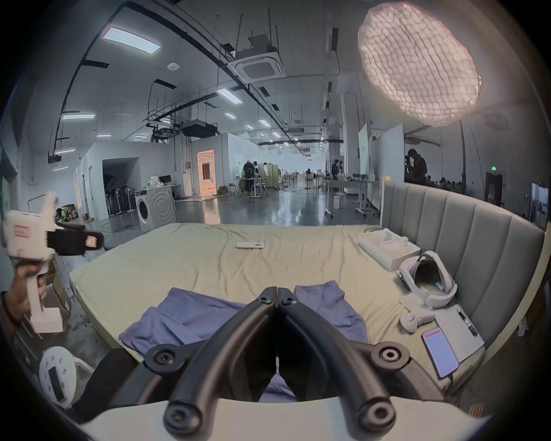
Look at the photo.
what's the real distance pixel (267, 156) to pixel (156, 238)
6.95 m
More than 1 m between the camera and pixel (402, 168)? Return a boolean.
true
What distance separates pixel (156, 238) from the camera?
1.07 m
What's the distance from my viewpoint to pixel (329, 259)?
0.72 m
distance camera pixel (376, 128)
4.95 m
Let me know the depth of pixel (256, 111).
6.41 m
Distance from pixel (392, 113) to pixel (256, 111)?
5.97 m
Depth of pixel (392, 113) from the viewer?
4.55 m
